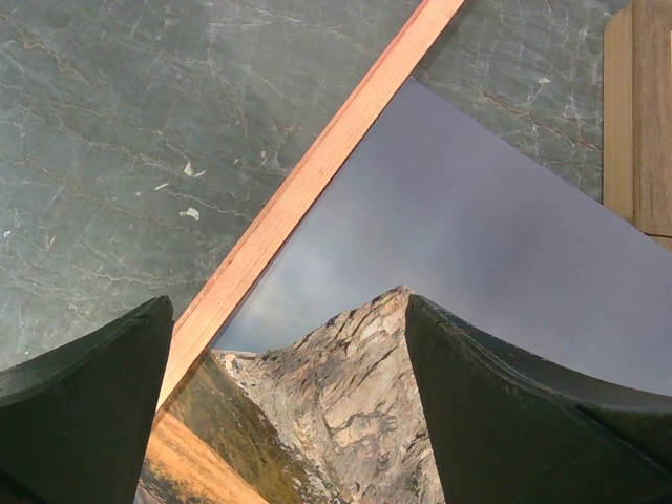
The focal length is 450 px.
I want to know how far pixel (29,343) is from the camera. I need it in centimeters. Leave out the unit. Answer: 21.8
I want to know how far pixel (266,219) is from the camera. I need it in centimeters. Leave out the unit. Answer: 22.8
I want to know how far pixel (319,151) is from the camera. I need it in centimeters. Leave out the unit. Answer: 23.9
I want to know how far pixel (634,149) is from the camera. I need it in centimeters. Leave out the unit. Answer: 26.9
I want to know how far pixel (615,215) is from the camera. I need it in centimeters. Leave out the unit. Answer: 26.1
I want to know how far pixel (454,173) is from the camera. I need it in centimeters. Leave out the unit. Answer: 25.3
